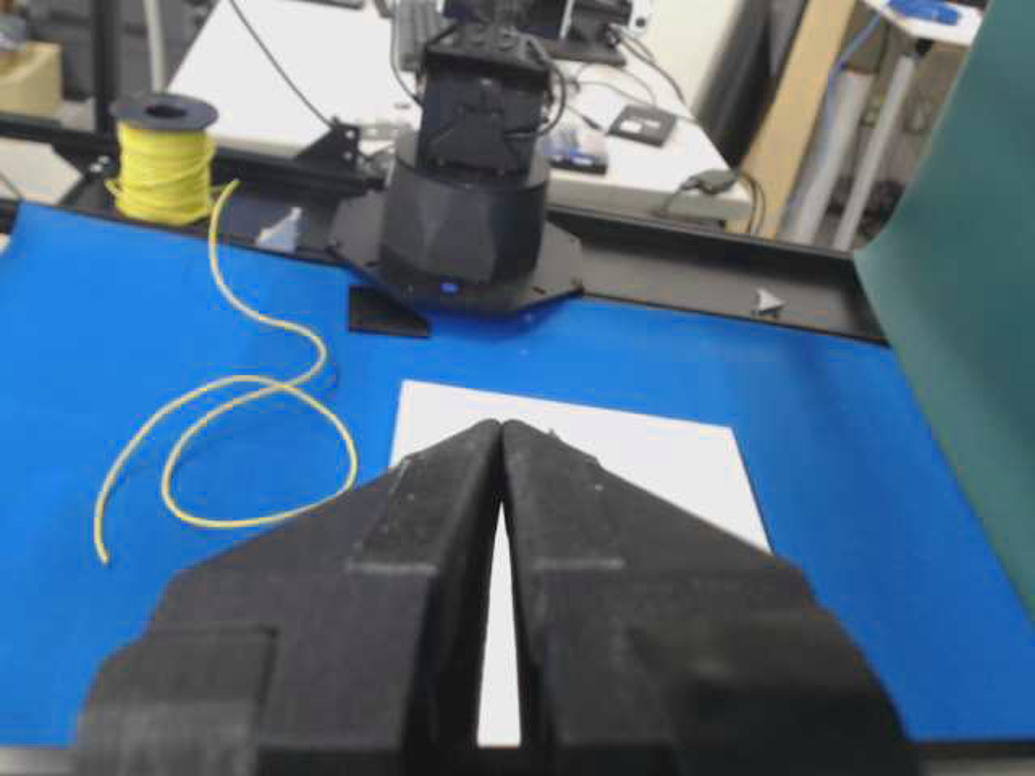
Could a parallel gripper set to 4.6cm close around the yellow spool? No.
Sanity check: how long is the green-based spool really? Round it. Can't see any green-based spool.
